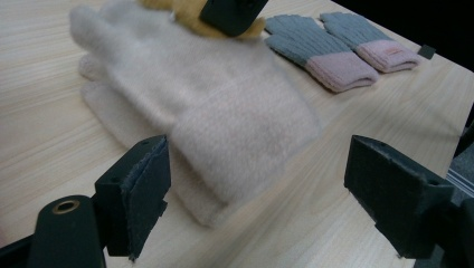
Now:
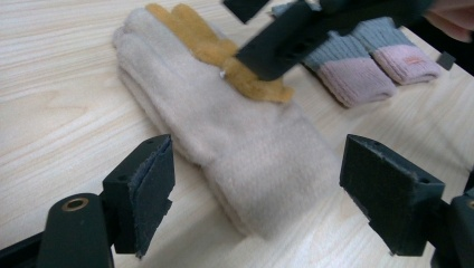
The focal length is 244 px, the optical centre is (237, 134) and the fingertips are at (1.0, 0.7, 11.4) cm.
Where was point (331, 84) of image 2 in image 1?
[318, 74]
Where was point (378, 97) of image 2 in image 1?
[363, 82]
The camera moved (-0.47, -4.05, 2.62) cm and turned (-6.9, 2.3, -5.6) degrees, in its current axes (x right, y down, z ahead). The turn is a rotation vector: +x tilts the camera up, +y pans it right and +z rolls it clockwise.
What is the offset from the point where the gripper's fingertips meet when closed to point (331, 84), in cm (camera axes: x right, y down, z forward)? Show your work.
Match in image 1: (318, 74)
Lens distortion: small
With the camera's turn undone = (318, 74) rotated by (6.9, -2.3, 5.6) degrees = (317, 51)
Shift in y = 51 − 84 = -33 px
Pixels from centre = 51 − 134 = -83 px
Depth = (focal length × move down − pixels from centre × move ahead) / shift = (244 × (-4.05) − (-83) × 2.62) / (-33) = (-988.2 − (-217.46)) / (-33) = -770.74 / (-33) = 23.4 cm
Right of the camera = (x − centre x) × depth / focal length = (331 − 237) × 23.4 / 244 = 9.0 cm
Down from the camera = (y − centre y) × depth / focal length = (84 − 134) × 23.4 / 244 = -4.8 cm
From the fingertips = (right, down, depth) − fingertips = (9.0, -4.8, 23.4) − (1.0, 0.7, 11.4) = (8.0, -5.5, 12.0) cm
Would the fingertips close on that exact spot? no
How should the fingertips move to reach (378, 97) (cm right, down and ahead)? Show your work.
Match in image 1: (363, 82)
Lens distortion: small
With the camera's turn undone = (363, 82) rotated by (6.9, -2.3, 5.6) degrees = (360, 64)
Shift in y = 64 − 97 = -33 px
Pixels from centre = 64 − 134 = -70 px
Depth = (focal length × move down − pixels from centre × move ahead) / shift = (244 × (-4.05) − (-70) × 2.62) / (-33) = (-988.2 − (-183.4)) / (-33) = -804.8 / (-33) = 24.4 cm
Right of the camera ≈ 14.3 cm
Down from the camera ≈ -3.7 cm
From the fingertips = (right, down, depth) − fingertips = (14.3, -3.7, 24.4) − (1.0, 0.7, 11.4) = (13.3, -4.4, 13.0) cm
Would the fingertips close on that exact spot? no
